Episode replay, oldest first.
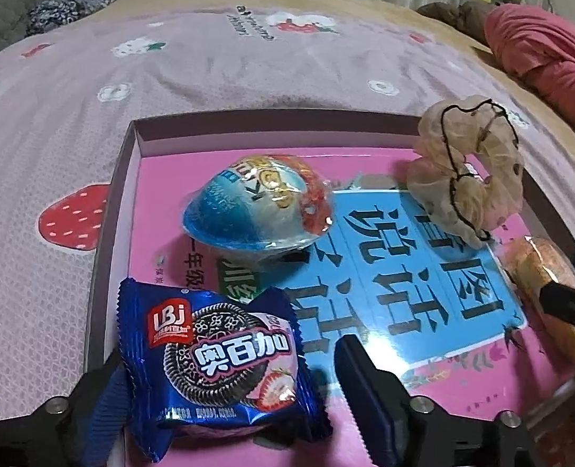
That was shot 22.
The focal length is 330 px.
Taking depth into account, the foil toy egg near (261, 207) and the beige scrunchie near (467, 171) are 0.15m apart.
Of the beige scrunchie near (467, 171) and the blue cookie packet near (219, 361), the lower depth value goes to the blue cookie packet.
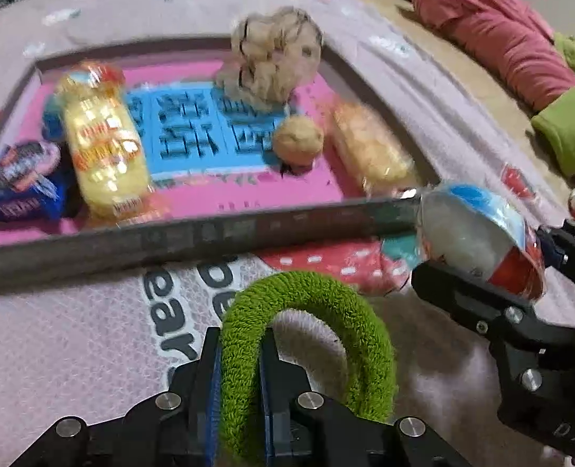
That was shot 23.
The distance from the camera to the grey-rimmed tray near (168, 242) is 0.15m.
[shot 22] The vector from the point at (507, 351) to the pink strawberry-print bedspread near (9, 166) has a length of 0.37m.
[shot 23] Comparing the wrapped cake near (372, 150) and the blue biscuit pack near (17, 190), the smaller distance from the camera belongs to the blue biscuit pack.
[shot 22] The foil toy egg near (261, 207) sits 0.13m from the camera.
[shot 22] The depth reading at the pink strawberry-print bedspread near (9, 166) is 0.18m.
